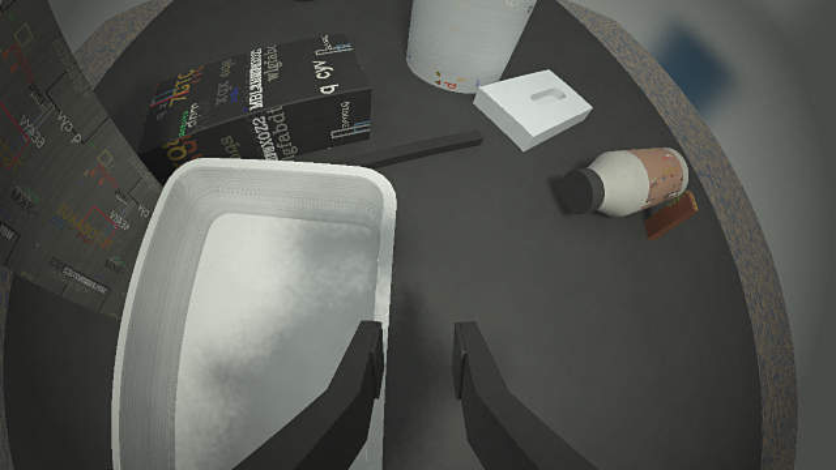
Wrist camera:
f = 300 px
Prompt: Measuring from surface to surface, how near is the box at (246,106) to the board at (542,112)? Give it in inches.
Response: About 4in.

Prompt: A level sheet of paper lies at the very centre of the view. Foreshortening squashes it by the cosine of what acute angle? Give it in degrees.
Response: About 27°.

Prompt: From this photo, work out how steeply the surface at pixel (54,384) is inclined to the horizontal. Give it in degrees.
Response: About 0°.

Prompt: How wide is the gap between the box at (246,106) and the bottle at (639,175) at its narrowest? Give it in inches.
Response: About 5in.

